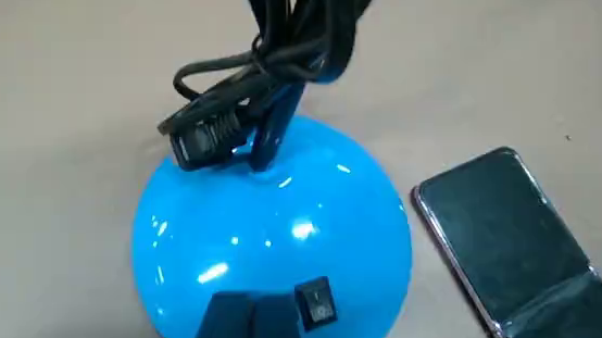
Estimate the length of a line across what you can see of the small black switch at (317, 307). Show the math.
Physical size: about 1.9 cm
Opposite edges: (310, 281), (322, 325)
Apparent size = sqrt((322 - 310)^2 + (325 - 281)^2) = 46 px
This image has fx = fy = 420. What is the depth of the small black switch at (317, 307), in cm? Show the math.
Distance = focal length * physical size / apparent size = 420 * 1.9 / 46 = 17.3 cm
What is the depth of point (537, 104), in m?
0.274
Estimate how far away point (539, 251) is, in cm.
22.9
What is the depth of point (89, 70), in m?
0.235
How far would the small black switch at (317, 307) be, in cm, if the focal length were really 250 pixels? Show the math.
Distance = focal length * physical size / apparent size = 250 * 1.9 / 46 = 10.3 cm
